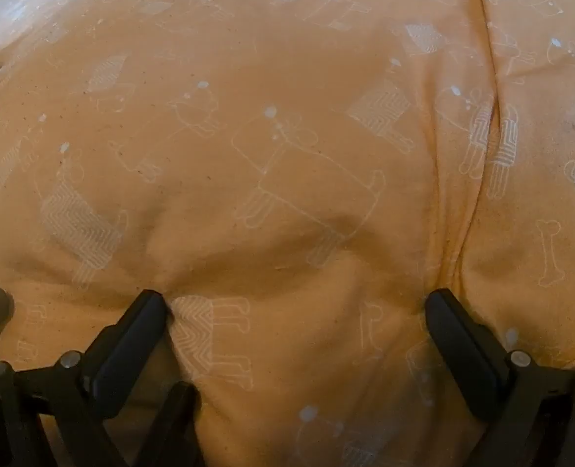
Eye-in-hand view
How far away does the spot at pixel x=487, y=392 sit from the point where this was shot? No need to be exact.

Maybe 7 cm.

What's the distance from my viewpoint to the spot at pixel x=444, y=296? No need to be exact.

Somewhere near 10 cm.

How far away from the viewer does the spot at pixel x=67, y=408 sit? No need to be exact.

The camera is 5 cm from the spot at pixel x=67, y=408.

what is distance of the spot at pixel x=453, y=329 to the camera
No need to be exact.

Depth: 9 cm.

